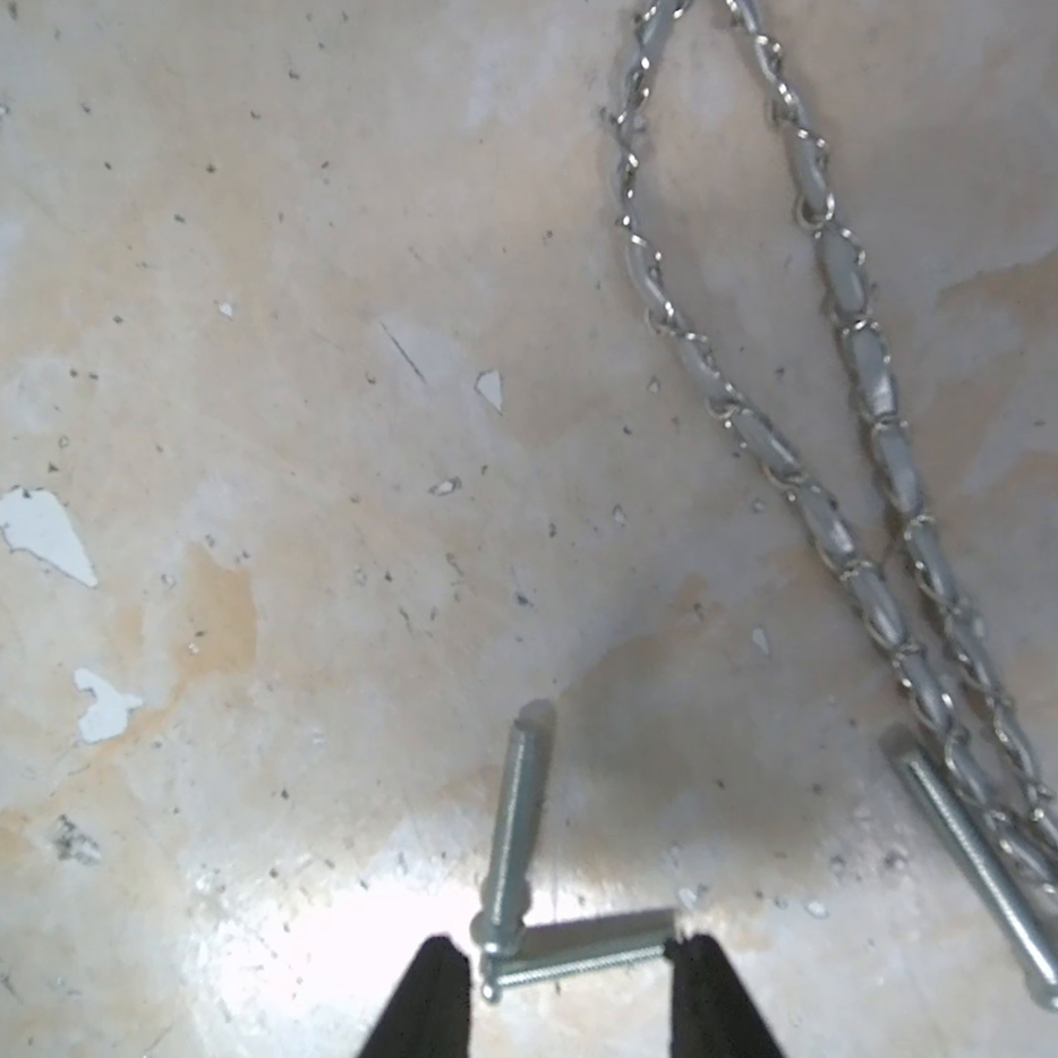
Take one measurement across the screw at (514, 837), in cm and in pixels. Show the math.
Real span ≈ 4.0 cm
Opposite edges: (491, 957), (541, 700)
Span in the image = √((541 - 491)² + (957 - 700)²) = 262 px
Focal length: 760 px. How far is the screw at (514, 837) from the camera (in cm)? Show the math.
Depth = focal length · real span / span in the image = 760 · 4.0 / 262 = 11.6 cm
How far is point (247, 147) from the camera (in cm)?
11.7
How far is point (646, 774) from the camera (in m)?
0.121
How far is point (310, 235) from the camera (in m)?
0.118
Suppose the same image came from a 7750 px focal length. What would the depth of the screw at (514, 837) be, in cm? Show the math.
Depth = focal length · real span / span in the image = 7750 · 4.0 / 262 = 118.3 cm
